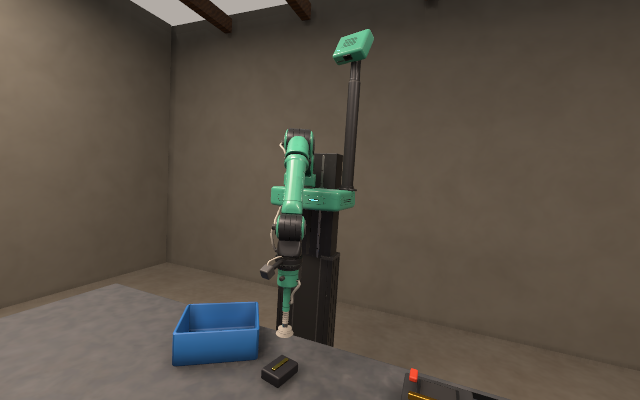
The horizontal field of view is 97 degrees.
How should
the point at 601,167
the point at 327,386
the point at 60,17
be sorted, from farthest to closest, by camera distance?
the point at 60,17 > the point at 601,167 > the point at 327,386

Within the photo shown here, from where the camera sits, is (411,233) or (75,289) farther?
(75,289)

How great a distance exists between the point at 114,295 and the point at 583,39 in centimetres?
336.1

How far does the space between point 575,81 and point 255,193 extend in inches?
119.42

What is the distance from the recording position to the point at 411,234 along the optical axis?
8.793ft

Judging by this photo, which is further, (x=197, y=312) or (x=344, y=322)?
(x=344, y=322)

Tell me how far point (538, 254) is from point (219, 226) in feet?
10.65

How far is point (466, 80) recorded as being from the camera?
2453mm

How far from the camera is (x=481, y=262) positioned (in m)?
2.47

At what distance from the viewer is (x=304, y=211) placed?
53.08 inches

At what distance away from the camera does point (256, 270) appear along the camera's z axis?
11.025ft

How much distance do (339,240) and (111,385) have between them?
7.827ft

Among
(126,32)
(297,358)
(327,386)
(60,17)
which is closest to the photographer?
(327,386)

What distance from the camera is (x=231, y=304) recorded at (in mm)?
932

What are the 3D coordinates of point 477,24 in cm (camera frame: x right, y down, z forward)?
(132.1, -147.2, 240.4)

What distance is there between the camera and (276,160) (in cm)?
319.4

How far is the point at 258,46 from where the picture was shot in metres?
3.22

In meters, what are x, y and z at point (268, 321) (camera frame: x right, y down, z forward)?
(-0.447, 1.055, 2.491)

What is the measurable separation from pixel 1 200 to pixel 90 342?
99.99 inches

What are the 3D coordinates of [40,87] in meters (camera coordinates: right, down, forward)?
(-2.474, -0.996, 2.538)

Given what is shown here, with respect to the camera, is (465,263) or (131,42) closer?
(465,263)

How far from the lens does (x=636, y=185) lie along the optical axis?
2072 mm

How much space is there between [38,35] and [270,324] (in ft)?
10.55
